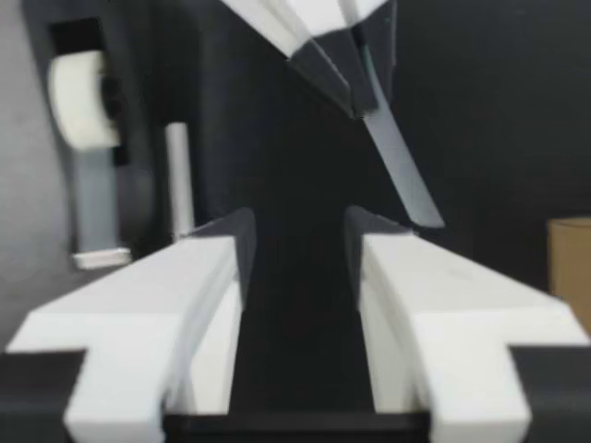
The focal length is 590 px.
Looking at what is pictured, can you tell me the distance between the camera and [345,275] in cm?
35.8

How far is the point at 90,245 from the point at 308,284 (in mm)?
130

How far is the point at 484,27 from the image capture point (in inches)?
13.53

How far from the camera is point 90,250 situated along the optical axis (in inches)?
11.78

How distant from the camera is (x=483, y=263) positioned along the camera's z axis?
1.170 feet

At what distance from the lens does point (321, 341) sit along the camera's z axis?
1.189 ft

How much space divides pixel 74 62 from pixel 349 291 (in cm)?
20.0

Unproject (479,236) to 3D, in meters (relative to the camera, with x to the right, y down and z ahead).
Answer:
(0.113, 0.004, 0.355)

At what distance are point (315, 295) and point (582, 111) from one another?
19.3 centimetres

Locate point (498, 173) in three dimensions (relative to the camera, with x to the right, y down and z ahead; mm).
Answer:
(123, -34, 351)

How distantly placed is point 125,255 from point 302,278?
0.358 ft

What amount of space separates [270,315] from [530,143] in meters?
0.187

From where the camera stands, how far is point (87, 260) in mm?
298

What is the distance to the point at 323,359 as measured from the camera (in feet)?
1.191

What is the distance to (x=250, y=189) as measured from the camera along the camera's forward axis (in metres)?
0.356

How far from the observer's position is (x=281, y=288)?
1.183ft

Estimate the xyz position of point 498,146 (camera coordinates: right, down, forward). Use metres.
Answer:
(0.122, -0.050, 0.350)

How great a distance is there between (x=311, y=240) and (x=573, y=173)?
161mm
